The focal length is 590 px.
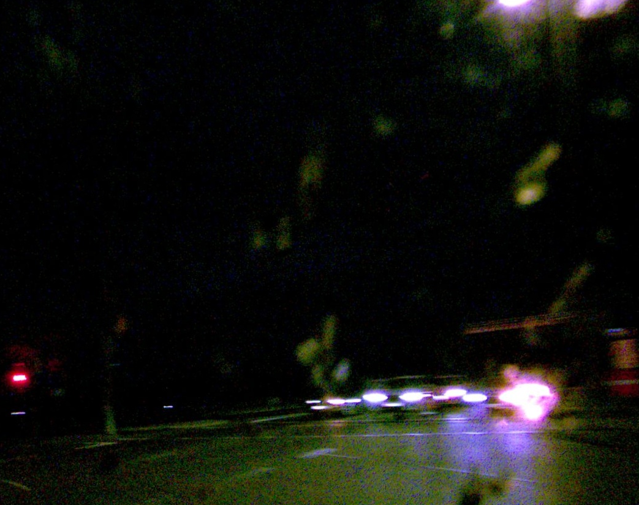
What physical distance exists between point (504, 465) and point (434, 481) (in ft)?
6.00

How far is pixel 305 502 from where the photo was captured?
284 inches

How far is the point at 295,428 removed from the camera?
19.3 m

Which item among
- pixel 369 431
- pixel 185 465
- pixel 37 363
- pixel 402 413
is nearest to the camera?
pixel 185 465

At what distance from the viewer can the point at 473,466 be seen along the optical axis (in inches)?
387

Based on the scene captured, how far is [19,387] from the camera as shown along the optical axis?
89.5 feet

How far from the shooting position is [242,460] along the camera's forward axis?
11730 mm

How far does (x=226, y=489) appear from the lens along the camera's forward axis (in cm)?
833

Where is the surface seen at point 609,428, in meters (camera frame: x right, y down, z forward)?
(6.84, 4.12, 14.41)

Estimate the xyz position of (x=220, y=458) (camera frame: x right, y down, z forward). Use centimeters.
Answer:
(-215, 434, 1219)

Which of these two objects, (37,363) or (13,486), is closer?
(13,486)

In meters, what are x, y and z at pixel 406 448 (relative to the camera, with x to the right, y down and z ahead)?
(1.90, 4.15, 12.64)

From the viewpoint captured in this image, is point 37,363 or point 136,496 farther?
point 37,363

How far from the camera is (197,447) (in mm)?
14412

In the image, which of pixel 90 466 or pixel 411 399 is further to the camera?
pixel 411 399

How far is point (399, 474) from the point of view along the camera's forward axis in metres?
9.26

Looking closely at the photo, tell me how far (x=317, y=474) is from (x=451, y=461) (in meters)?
2.62

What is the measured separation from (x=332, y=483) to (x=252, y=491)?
1281 millimetres

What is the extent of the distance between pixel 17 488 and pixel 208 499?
3.91 meters

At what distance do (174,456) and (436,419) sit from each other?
1109cm

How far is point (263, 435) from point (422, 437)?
16.4 ft

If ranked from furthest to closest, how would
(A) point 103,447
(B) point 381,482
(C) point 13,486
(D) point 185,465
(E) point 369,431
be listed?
(E) point 369,431 → (A) point 103,447 → (D) point 185,465 → (C) point 13,486 → (B) point 381,482

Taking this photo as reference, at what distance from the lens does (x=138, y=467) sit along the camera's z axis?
11057 mm
